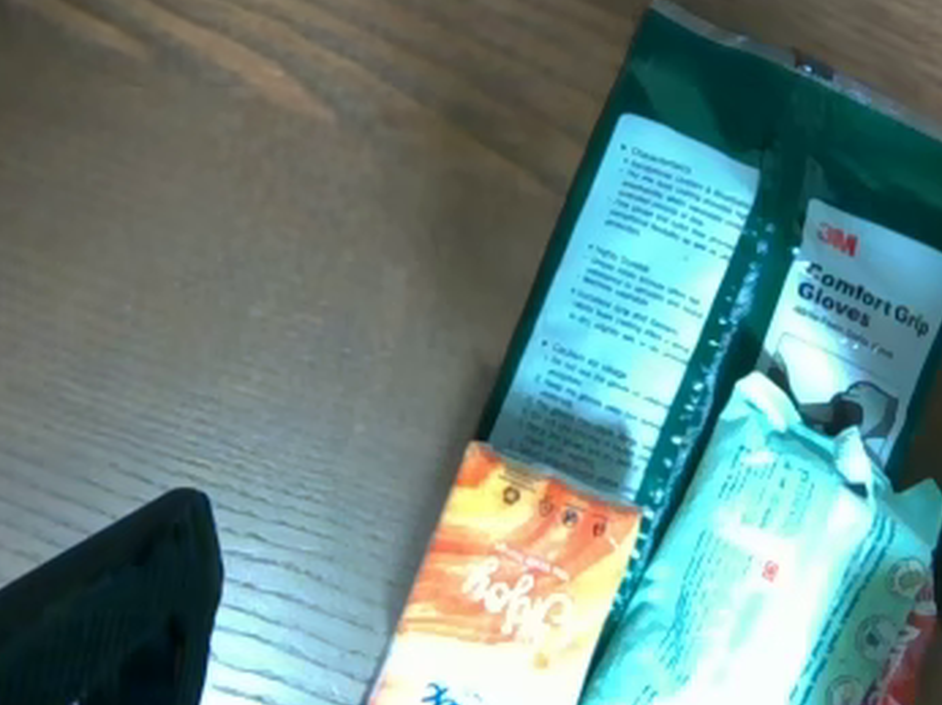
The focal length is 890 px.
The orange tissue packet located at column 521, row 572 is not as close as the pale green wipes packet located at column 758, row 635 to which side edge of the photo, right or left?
right
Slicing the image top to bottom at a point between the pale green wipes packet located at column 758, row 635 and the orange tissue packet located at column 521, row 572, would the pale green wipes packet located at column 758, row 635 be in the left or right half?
right
